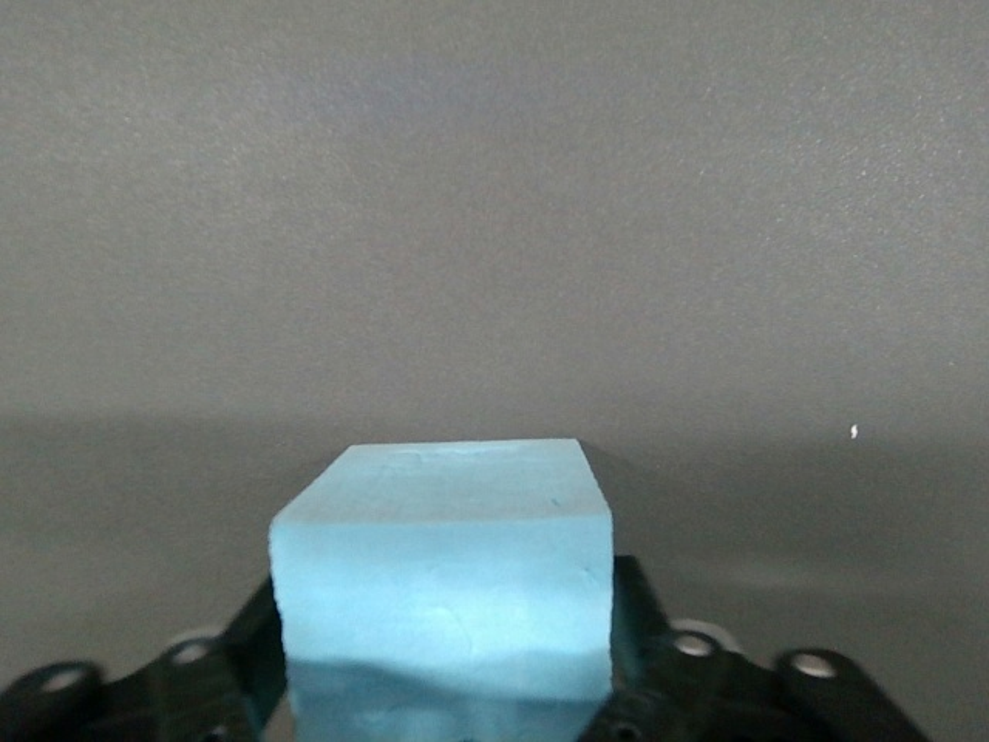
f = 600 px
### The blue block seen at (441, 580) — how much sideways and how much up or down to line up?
Left by 0.1 centimeters, up by 2.7 centimeters

